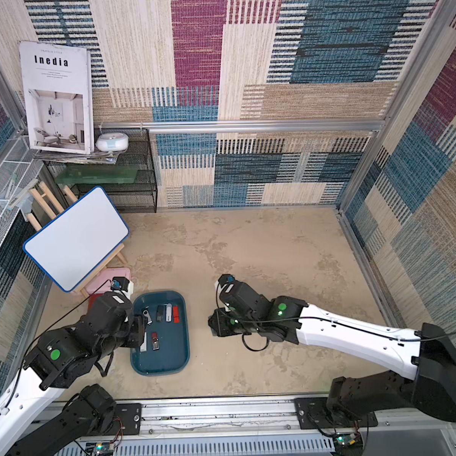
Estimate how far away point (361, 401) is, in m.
0.589
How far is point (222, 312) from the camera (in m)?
0.691
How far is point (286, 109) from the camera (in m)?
0.943
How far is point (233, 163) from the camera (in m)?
1.114
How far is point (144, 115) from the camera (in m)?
0.944
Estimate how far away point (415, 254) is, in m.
0.870
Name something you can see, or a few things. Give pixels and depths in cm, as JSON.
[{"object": "white lavender usb drive", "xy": [168, 309], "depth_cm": 93.9}, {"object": "red usb flash drive", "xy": [177, 319], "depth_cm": 91.1}, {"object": "teal plastic storage tray", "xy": [172, 357], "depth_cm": 83.7}, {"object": "black wire mesh shelf", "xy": [130, 185], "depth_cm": 117.1}, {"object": "Inedia magazine", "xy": [57, 79], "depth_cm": 77.5}, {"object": "green board on shelf", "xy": [72, 173], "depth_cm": 101.2}]
